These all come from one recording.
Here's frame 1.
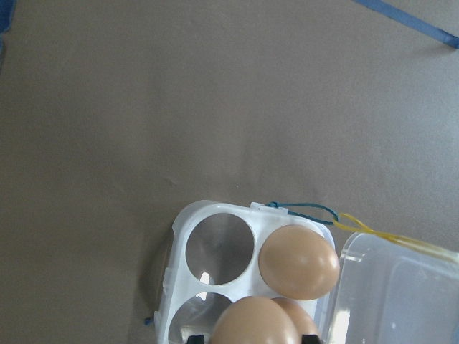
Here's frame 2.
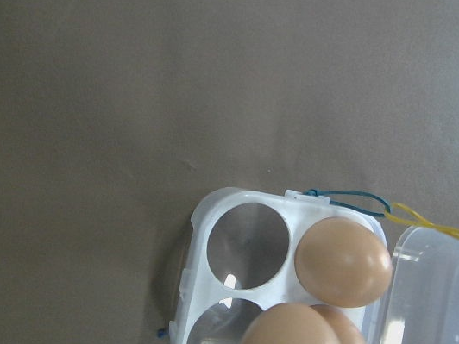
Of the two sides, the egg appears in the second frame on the right.
